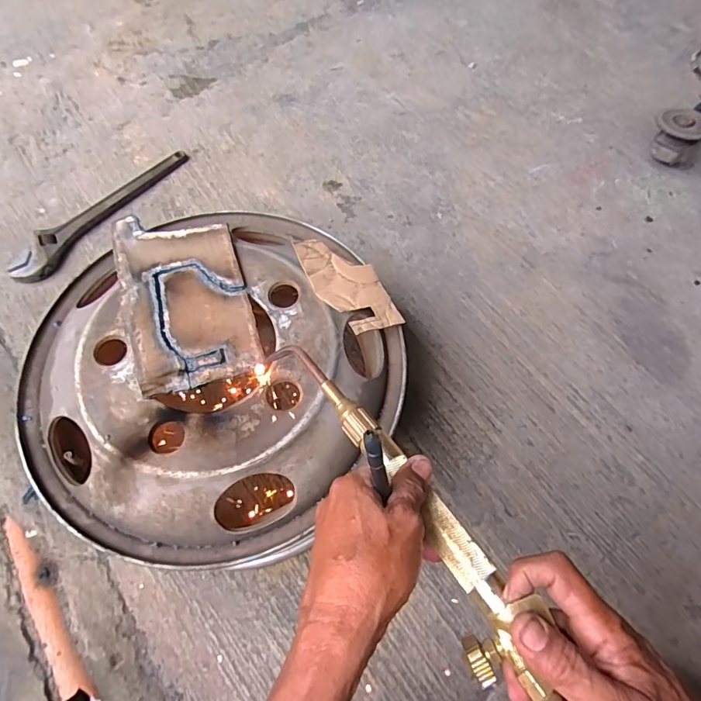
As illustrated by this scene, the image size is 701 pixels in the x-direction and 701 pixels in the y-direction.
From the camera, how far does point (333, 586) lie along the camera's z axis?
0.25 metres

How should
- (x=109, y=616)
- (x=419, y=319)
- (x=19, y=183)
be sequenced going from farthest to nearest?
(x=19, y=183) → (x=419, y=319) → (x=109, y=616)

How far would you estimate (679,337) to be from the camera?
0.75m

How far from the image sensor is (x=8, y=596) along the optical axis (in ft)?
1.84

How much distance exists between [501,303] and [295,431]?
1.529 feet

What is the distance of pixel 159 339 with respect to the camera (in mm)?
495

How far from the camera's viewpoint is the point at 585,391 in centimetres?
70.1

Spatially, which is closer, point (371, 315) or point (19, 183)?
point (371, 315)

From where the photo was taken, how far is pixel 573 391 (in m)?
0.70

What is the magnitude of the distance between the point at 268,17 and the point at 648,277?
42.70 inches

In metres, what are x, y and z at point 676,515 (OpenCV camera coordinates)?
(0.446, 0.226, 0.624)

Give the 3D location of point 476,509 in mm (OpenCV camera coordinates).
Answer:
(172, 217, 622)

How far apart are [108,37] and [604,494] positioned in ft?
4.76

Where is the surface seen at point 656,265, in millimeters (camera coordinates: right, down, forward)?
(544, -151, 811)

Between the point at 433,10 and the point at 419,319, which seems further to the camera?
the point at 433,10

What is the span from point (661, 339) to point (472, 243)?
347 mm

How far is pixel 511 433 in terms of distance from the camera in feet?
2.20

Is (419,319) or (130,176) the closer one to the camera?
(419,319)

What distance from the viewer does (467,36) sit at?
1.13m

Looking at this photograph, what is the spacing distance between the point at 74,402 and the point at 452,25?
1.24m

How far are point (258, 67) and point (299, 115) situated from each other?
0.667ft

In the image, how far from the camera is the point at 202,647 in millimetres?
551

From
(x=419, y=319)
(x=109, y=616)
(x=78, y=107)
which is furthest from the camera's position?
(x=78, y=107)
